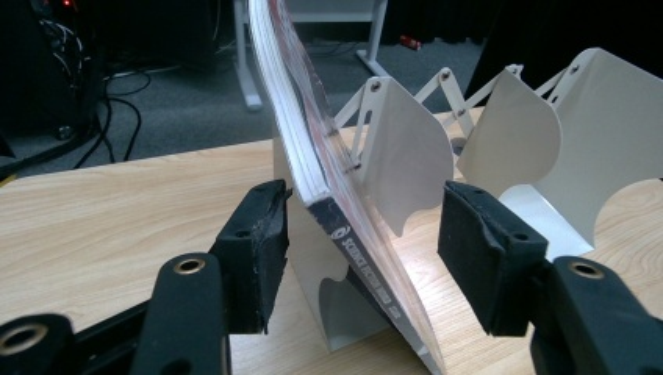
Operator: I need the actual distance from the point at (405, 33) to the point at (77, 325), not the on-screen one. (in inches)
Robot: Roughly 96.0 inches in a straight line.
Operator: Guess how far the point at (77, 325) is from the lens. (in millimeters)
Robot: That's 262 millimeters.
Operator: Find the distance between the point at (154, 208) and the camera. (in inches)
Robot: Around 13.7 inches.
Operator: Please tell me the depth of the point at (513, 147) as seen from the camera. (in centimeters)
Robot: Close to 32.8 centimeters.
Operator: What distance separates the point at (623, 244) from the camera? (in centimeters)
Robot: It's roughly 39.0 centimeters from the lens.
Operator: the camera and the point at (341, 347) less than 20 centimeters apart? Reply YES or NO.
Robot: NO
